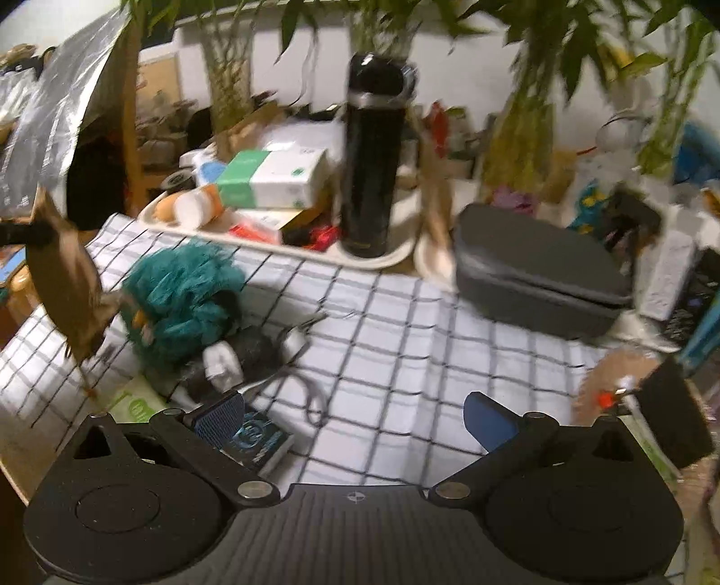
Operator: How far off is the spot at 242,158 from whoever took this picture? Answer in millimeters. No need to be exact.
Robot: 419
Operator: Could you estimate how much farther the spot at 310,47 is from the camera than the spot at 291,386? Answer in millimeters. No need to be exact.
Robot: 502
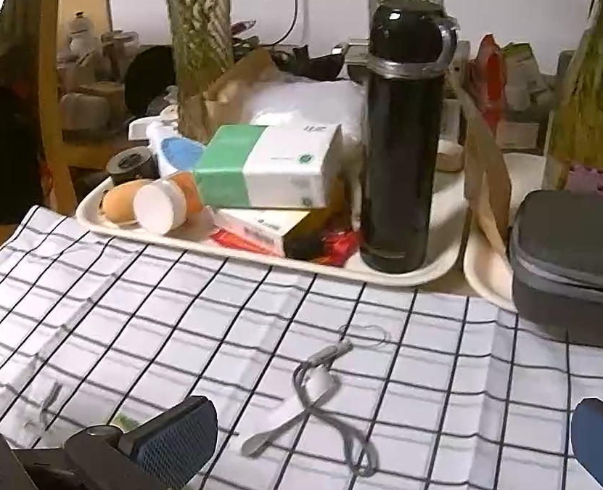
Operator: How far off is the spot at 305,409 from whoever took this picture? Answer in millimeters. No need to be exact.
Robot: 385
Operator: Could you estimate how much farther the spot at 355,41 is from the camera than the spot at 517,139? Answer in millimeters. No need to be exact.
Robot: 215
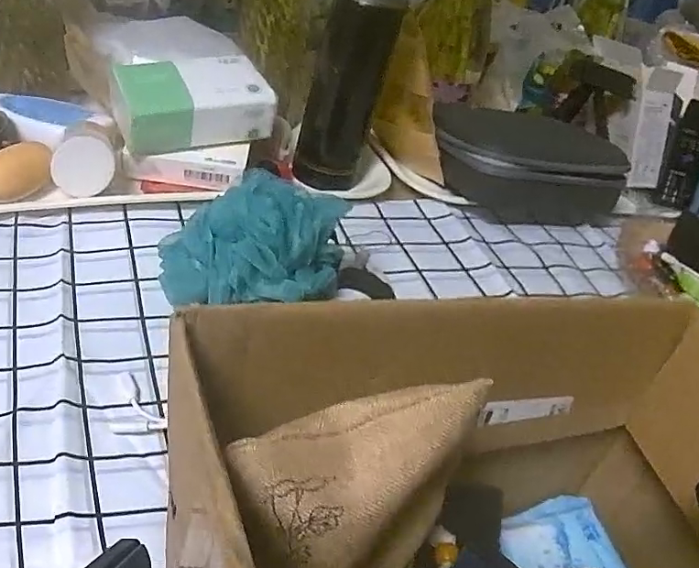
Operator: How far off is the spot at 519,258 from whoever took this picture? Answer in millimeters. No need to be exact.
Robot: 635
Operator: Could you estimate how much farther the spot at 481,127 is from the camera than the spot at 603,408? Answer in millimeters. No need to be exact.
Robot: 347
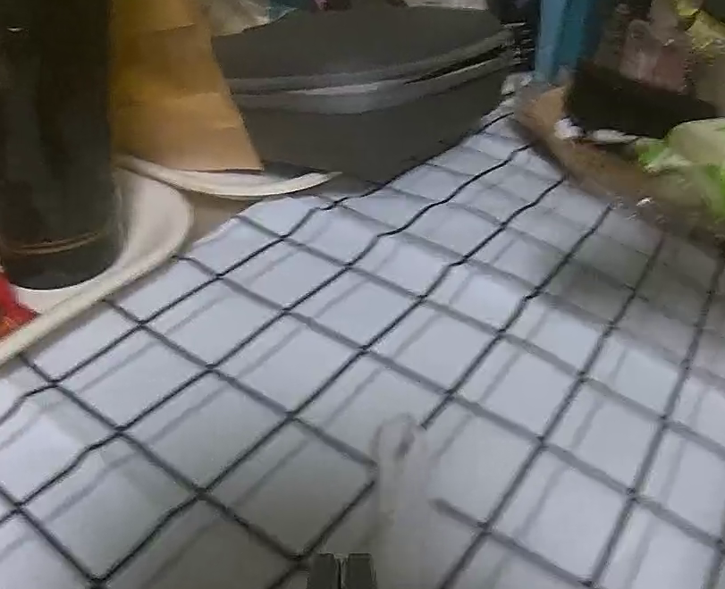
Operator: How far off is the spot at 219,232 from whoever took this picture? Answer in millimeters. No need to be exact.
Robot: 332
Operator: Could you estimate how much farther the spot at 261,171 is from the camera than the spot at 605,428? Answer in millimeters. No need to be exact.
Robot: 135
